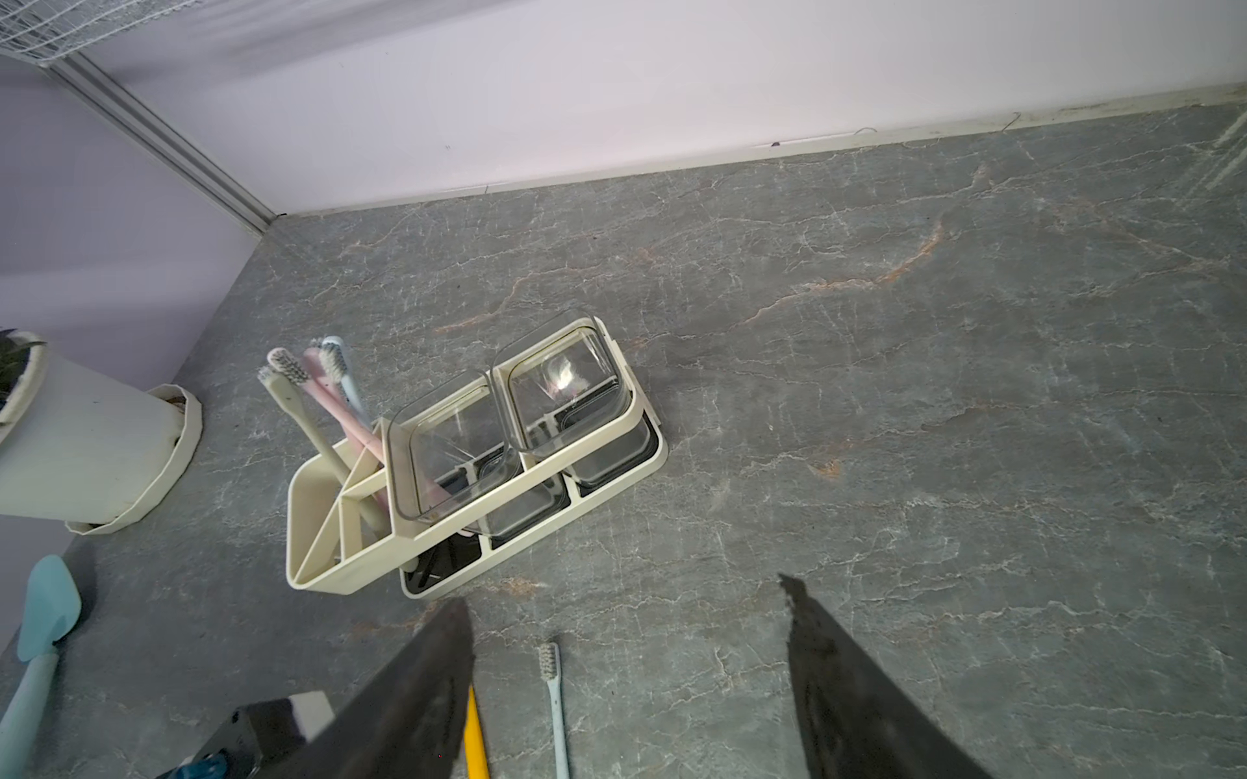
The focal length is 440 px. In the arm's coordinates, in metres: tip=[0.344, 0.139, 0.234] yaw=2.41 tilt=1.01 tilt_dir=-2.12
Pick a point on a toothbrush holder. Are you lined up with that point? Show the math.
Toothbrush holder: at (300, 533)
Going straight down, the gripper lands at: (725, 640)
Offset right in the image ≈ -0.245 m
Offset up in the image ≈ 0.053 m
Image right, in the arm's axes = (cos(yaw), sin(yaw)) = (cos(2.41), sin(2.41)) = (-0.744, 0.668)
Image up, in the arm's axes = (-sin(yaw), cos(yaw)) = (-0.668, -0.744)
Move = offset right * image right + offset up * image up = -0.245 * (-0.744, 0.668) + 0.053 * (-0.668, -0.744) = (0.147, -0.203) m
New position = tip + move = (0.344, 0.139) + (0.147, -0.203) = (0.491, -0.064) m
Distance to move = sqrt(0.147^2 + (-0.203)^2) = 0.251 m
Lined up (within 0.02 m)? 0.251 >= 0.02, so no
